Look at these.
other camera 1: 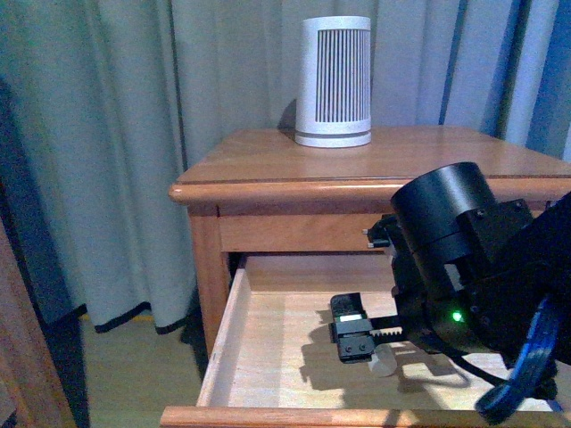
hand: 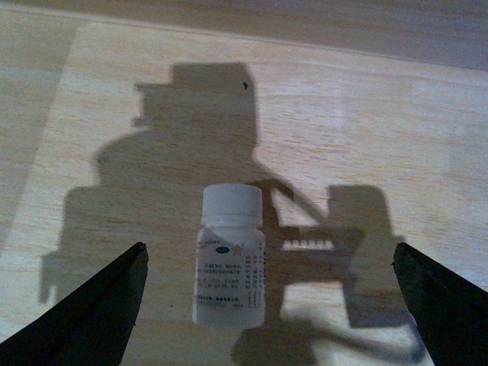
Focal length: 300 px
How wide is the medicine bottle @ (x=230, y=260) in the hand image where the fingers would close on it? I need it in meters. about 0.03 m
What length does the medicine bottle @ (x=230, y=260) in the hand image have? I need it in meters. about 0.06 m
